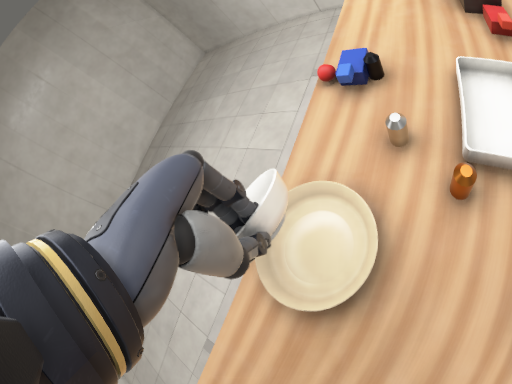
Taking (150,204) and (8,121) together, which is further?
(8,121)

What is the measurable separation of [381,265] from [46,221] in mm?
3400

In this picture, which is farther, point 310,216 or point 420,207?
point 310,216

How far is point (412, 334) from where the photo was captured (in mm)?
179

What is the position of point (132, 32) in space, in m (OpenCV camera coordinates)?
(-1.757, -2.269, 2.496)

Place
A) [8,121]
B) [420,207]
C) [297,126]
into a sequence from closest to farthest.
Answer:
1. [420,207]
2. [297,126]
3. [8,121]

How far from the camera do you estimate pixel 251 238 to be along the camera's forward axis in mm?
159

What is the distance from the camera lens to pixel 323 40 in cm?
176.0

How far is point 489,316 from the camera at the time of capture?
0.13 m

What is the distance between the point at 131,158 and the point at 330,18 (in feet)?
9.85

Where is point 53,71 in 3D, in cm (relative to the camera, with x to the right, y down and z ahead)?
(-250.0, -148.8, 187.4)

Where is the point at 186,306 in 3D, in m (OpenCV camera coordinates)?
(-0.497, 0.818, 1.501)

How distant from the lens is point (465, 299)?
0.16 metres

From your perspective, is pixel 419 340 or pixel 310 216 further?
pixel 310 216

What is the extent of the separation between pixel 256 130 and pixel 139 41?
251.7 centimetres

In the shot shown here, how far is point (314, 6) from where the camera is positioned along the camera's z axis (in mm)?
1969

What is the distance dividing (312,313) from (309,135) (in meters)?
0.27

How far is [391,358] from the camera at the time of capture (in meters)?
0.18

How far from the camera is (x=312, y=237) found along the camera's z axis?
0.29 metres

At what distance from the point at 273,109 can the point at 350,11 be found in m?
1.34

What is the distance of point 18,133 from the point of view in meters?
1.72

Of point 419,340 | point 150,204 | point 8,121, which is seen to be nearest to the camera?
point 150,204

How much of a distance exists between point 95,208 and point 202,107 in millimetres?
1948
